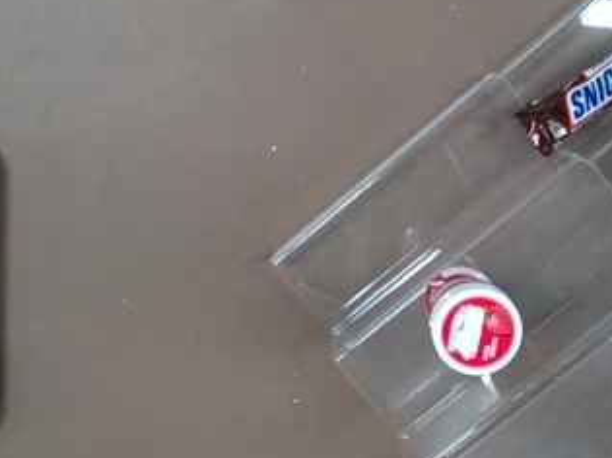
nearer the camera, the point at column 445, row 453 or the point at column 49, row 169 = The point at column 445, row 453.
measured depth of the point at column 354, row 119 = 59.8 centimetres.
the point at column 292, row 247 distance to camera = 61.0 centimetres.
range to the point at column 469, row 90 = 58.5 centimetres.
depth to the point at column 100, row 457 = 65.8 centimetres.
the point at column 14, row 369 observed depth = 65.5 centimetres.
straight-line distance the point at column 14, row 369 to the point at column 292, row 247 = 25.4 centimetres.
